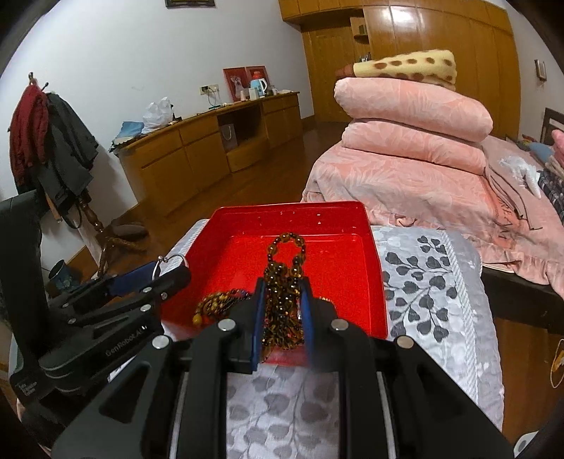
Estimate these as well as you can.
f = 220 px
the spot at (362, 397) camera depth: 0.044 m.
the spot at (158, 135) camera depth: 1.217 m.
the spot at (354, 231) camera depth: 0.352 m.
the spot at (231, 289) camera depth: 0.284 m.
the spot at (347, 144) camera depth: 0.827 m.
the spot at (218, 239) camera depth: 0.363 m.
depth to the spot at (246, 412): 0.166 m.
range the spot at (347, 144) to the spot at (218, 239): 0.709 m.
